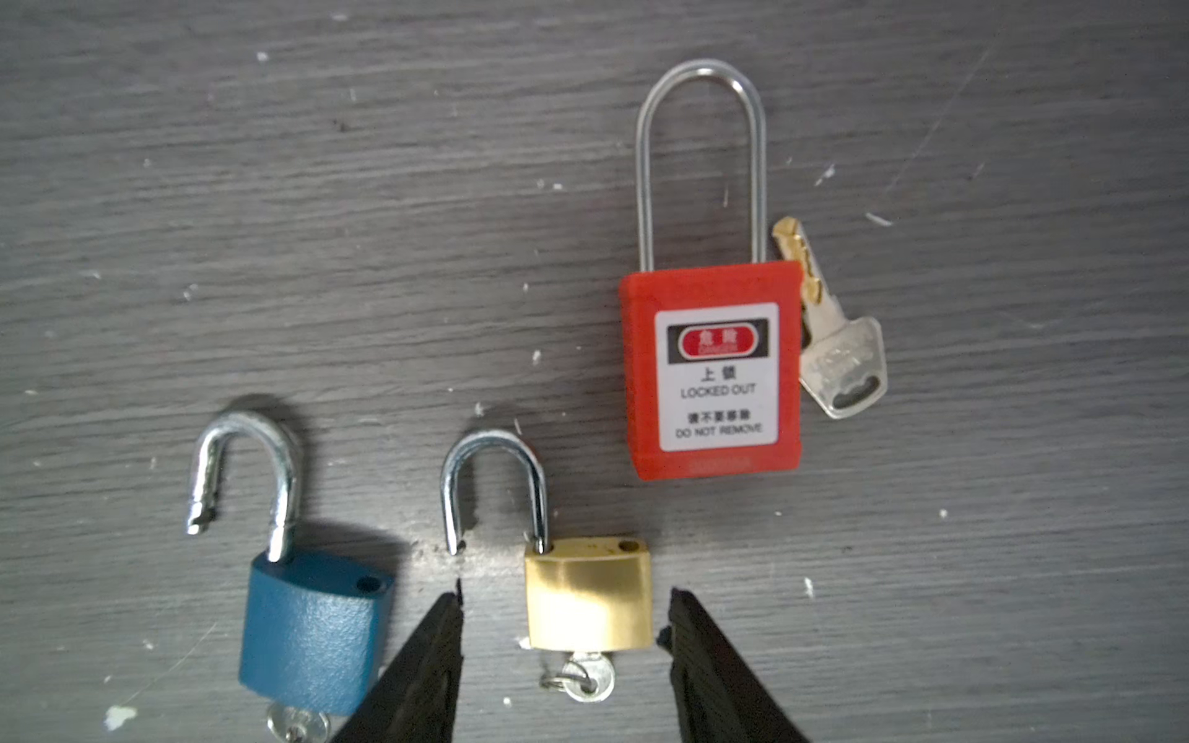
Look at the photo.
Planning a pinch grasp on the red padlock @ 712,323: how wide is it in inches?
It measures about 1.4in.
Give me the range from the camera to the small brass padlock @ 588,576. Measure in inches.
The depth is 4.5in.
